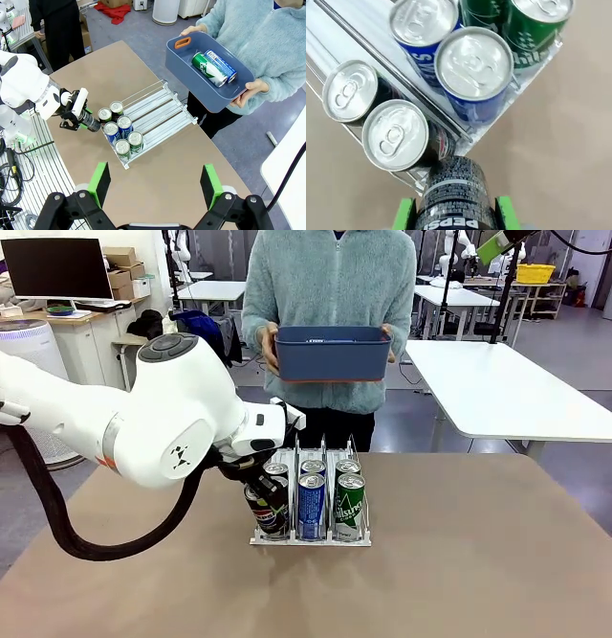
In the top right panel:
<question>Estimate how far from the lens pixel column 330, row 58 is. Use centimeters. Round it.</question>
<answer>Somewhere near 33 cm.</answer>
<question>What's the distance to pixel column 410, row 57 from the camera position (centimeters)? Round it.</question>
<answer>19 cm, roughly.</answer>
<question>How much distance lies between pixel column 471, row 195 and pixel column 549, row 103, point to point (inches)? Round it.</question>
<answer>Best guess: 8 in.</answer>
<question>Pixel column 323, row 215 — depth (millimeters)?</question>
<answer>Its depth is about 294 mm.</answer>
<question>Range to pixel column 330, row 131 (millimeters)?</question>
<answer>About 313 mm from the camera.</answer>
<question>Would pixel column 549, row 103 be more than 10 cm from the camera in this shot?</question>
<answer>Yes.</answer>
